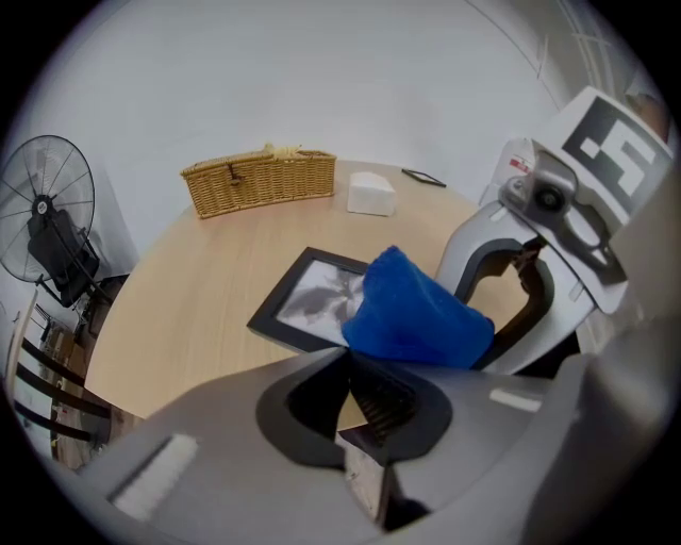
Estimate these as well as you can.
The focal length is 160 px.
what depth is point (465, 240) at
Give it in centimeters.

9.0 cm

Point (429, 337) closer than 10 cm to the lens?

yes

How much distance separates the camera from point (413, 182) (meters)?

0.585 m

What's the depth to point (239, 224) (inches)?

9.7 in

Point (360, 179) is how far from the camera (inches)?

11.4 in

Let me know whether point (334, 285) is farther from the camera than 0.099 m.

yes

